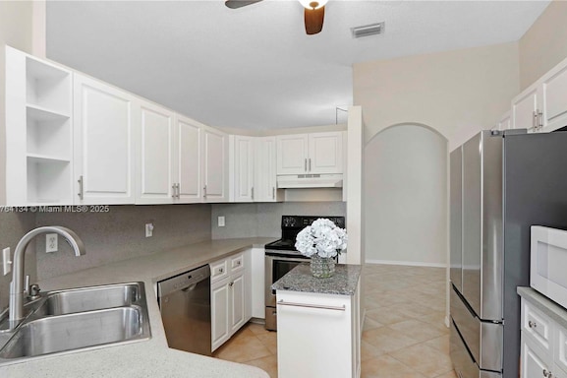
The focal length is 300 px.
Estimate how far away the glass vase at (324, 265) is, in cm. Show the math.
Edges: (310, 266), (335, 266)
Real span ≈ 16.8 cm
Apparent span = 335 - 310 = 25 px
Distance = focal length × real span / apparent span = 300 × 16.8 / 25 = 201.6 cm
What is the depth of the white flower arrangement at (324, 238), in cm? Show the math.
Edges: (295, 238), (347, 238)
Real span ≈ 32.5 cm
Apparent span = 347 - 295 = 52 px
Distance = focal length × real span / apparent span = 300 × 32.5 / 52 = 187.5 cm
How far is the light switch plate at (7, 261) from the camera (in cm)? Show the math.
Edges: (6, 247), (8, 273)
Real span ≈ 11.9 cm
Apparent span = √((8 - 6)² + (273 - 247)²) = 26 px
Distance = focal length × real span / apparent span = 300 × 11.9 / 26 = 137.3 cm
